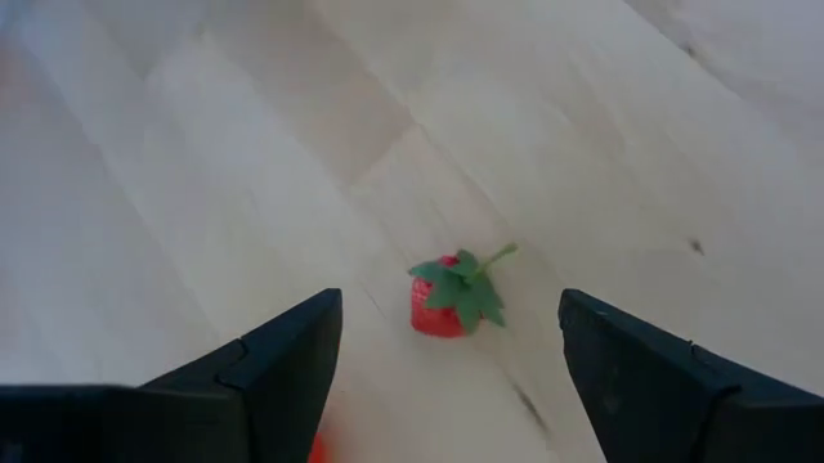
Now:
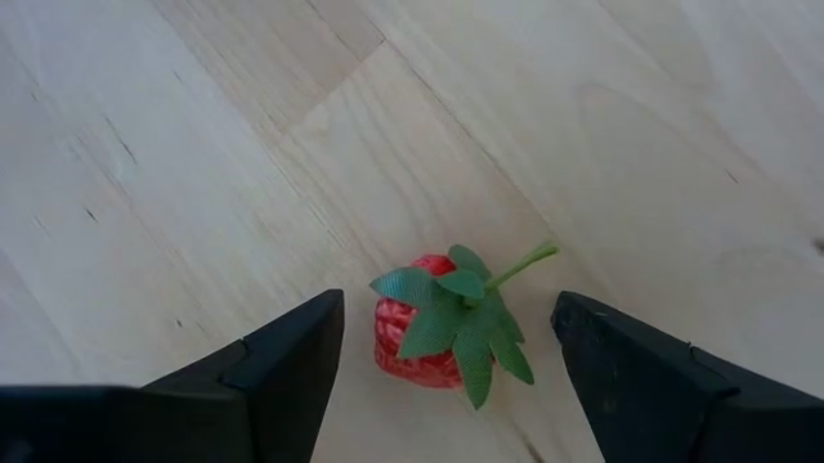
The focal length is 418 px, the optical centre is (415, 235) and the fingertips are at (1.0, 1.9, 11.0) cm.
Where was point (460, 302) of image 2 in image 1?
[462, 281]
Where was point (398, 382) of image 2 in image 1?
[423, 337]
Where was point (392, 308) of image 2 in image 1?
[421, 285]
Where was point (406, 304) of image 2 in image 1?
[429, 283]
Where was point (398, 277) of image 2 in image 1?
[424, 267]
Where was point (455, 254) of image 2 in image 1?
[460, 254]
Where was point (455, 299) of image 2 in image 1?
[458, 278]
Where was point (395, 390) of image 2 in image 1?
[420, 343]
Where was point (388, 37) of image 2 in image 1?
[417, 122]
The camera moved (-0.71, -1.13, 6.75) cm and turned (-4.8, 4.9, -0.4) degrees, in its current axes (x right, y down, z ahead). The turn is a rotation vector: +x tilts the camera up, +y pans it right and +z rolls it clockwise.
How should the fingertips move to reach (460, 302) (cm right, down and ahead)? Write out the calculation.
In image 1: (462, 281)
Lens distortion: small
Corrected for the turn = (462, 281) rotated by (4.8, -4.9, 0.4) degrees = (426, 246)
Parallax in y = 246 − 302 = -56 px
Pixels from centre = 246 − 235 = 11 px
Depth = (focal length × move down − pixels from centre × move ahead) ÷ parallax = (418 × (-1.13) − 11 × 6.75) ÷ (-56) = (-472.34 − 74.25) ÷ (-56) = -546.59 ÷ (-56) = 9.8 cm
Right of the camera = (x − centre x) × depth ÷ focal length = (460 − 415) × 9.8 ÷ 418 = 1.1 cm
Down from the camera = (y − centre y) × depth ÷ focal length = (302 − 235) × 9.8 ÷ 418 = 1.6 cm
Offset = (right, down, depth) − fingertips = (1.1, 1.6, 9.8) − (1.0, 1.9, 11.0) = (0.1, -0.3, -1.2) cm
Between the fingers? yes
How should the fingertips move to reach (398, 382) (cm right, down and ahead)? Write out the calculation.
In image 1: (423, 337)
Lens distortion: small
Corrected for the turn = (423, 337) rotated by (4.8, -4.9, 0.4) degrees = (387, 301)
Parallax in y = 301 − 382 = -81 px
Pixels from centre = 301 − 235 = 66 px
Depth = (focal length × move down − pixels from centre × move ahead) ÷ parallax = (418 × (-1.13) − 66 × 6.75) ÷ (-81) = (-472.34 − 445.5) ÷ (-81) = -917.84 ÷ (-81) = 11.3 cm
Right of the camera = (x − centre x) × depth ÷ focal length = (398 − 415) × 11.3 ÷ 418 = -0.5 cm
Down from the camera = (y − centre y) × depth ÷ focal length = (382 − 235) × 11.3 ÷ 418 = 4.0 cm
Offset = (right, down, depth) − fingertips = (-0.5, 4.0, 11.3) − (1.0, 1.9, 11.0) = (-1.5, 2.1, 0.3) cm
Between the fingers? no
